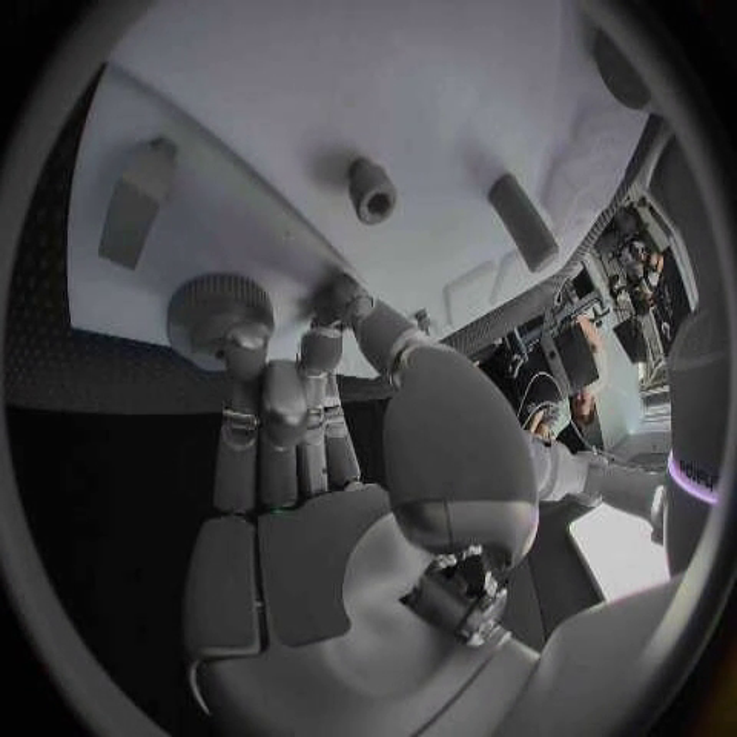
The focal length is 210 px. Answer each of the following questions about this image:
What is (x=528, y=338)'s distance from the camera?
1079 mm

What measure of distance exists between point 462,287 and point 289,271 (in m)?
0.149

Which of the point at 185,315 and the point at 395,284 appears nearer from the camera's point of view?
the point at 185,315

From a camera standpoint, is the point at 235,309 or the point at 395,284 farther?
the point at 395,284

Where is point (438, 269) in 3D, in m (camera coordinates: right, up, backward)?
(0.055, 0.057, -0.138)

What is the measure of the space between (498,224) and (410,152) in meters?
0.091

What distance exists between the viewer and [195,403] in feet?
0.599

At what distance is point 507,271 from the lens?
0.179 meters

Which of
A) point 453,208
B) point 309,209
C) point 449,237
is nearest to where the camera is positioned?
point 309,209

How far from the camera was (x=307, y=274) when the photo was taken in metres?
0.105

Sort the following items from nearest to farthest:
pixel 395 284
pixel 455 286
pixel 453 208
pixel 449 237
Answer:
pixel 453 208, pixel 449 237, pixel 395 284, pixel 455 286

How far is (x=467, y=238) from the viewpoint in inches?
4.32

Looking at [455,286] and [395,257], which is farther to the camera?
[455,286]

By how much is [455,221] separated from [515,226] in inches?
1.27

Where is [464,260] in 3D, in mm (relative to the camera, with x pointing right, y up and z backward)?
(77, 64, -137)

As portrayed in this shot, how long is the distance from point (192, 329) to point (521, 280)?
0.335 m

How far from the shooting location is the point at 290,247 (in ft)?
0.282

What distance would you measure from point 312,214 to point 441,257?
9.3cm

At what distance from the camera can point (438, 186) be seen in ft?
0.225

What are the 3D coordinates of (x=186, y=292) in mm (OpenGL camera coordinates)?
(-81, 27, -72)

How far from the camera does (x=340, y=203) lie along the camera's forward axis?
63mm

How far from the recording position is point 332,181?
0.055m

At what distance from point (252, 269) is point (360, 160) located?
0.210 ft
